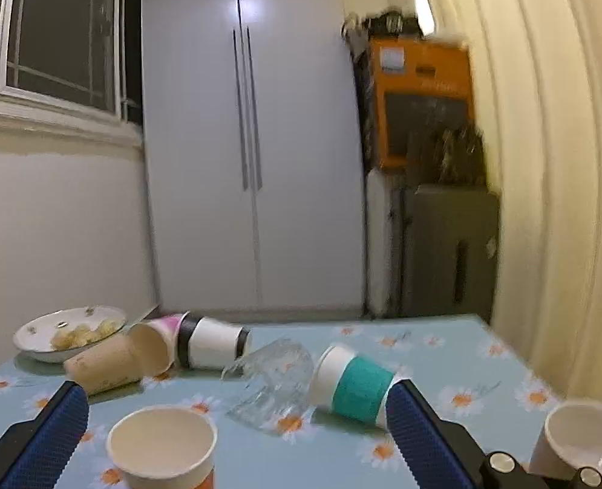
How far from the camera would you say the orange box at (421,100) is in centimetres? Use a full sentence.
The estimated depth of the orange box at (421,100) from the camera is 134.4 centimetres.
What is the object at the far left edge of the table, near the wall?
It is a shallow white bowl with some pale yellowish pieces in it.
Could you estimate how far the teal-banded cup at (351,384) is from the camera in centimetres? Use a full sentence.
The distance between the lens and the teal-banded cup at (351,384) is 34.0 centimetres.
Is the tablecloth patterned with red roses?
No, white daisy-like flowers.
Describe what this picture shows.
Several cups, some lying on their sides, and a bowl sit on a flowery table in a room with a tall cupboard and a pale curtain, with the gripper's two fingers in the foreground.
